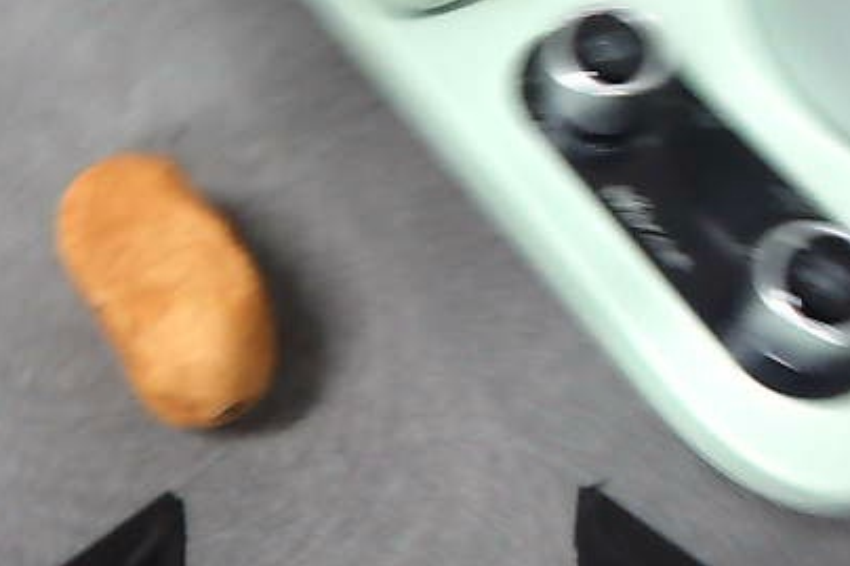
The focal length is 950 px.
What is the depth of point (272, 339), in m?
0.289
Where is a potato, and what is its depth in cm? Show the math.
Pixel: (171, 283)
Edges: (101, 163), (243, 411)
Size in the image = √((243 - 101)² + (411 - 163)²) = 286 px
True size ≈ 8.9 cm
Depth = focal length × true size / size in the image = 950 × 8.9 / 286 = 29.6 cm
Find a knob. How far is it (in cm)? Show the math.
Pixel: (600, 62)
Edges: (558, 125), (639, 15)
Size in the image = √((639 - 558)² + (125 - 15)²) = 137 px
True size ≈ 3.7 cm
Depth = focal length × true size / size in the image = 950 × 3.7 / 137 = 25.7 cm
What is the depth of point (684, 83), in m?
0.285
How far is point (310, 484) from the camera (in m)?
0.294
